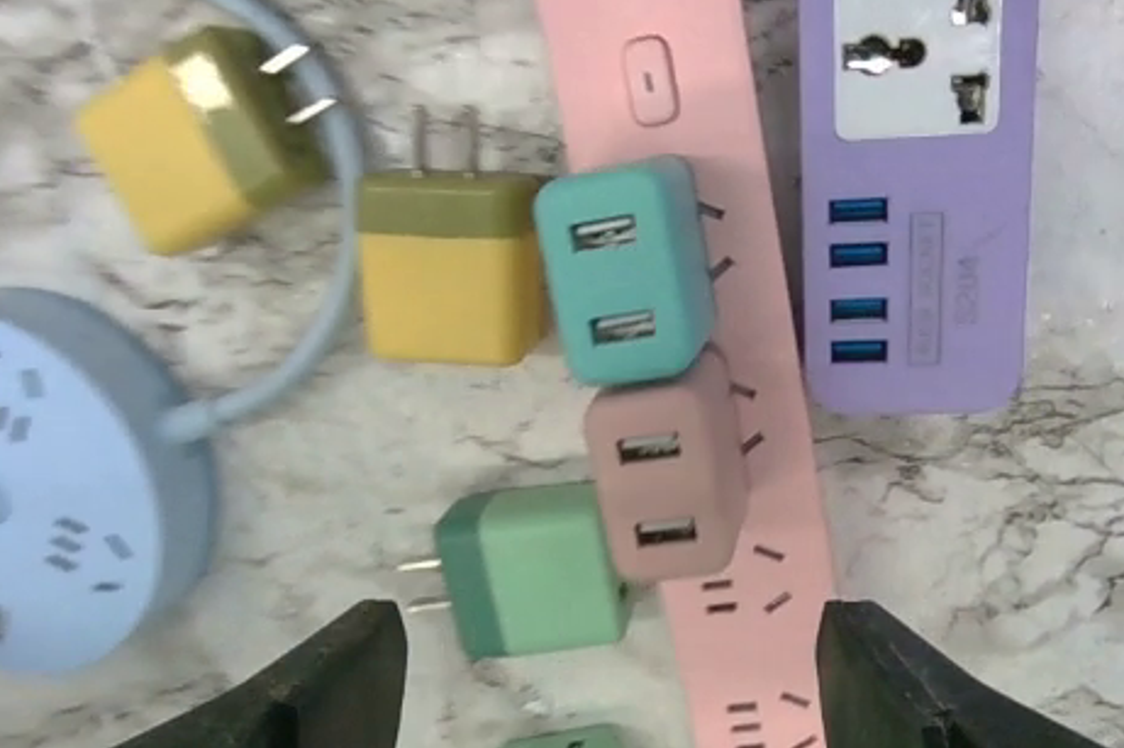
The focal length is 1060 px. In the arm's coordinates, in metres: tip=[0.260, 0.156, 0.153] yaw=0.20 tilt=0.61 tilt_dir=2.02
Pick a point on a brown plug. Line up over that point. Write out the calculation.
Brown plug: at (664, 481)
Going straight down, the gripper lands at: (682, 491)
Error right in the picture ≈ -0.004 m
Error up in the picture ≈ 0.003 m
Picture right, in the arm's axes = (cos(yaw), sin(yaw)) = (cos(0.20), sin(0.20)) = (0.980, 0.199)
Picture up, in the arm's axes = (-sin(yaw), cos(yaw)) = (-0.199, 0.980)
Move = error right × picture right + error up × picture up = -0.004 × (0.980, 0.199) + 0.003 × (-0.199, 0.980) = (-0.005, 0.002) m
Goal = tip + move = (0.260, 0.156) + (-0.005, 0.002) = (0.255, 0.158) m
Length of the move = √((-0.005)² + 0.002²) = 0.005 m
Lined up before the move (within 0.02 m)? 0.005 < 0.02, so yes
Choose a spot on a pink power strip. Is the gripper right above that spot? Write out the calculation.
Pink power strip: at (659, 23)
Going straight down, the gripper lands at: (682, 491)
Error right in the picture ≈ -0.011 m
Error up in the picture ≈ 0.092 m
Picture right, in the arm's axes = (cos(yaw), sin(yaw)) = (cos(0.20), sin(0.20)) = (0.980, 0.199)
Picture up, in the arm's axes = (-sin(yaw), cos(yaw)) = (-0.199, 0.980)
Move = error right × picture right + error up × picture up = -0.011 × (0.980, 0.199) + 0.092 × (-0.199, 0.980) = (-0.029, 0.088) m
Goal = tip + move = (0.260, 0.156) + (-0.029, 0.088) = (0.231, 0.244) m
Length of the move = √((-0.029)² + 0.088²) = 0.093 m
Lined up (within 0.02 m)? 0.093 ≥ 0.02, so no
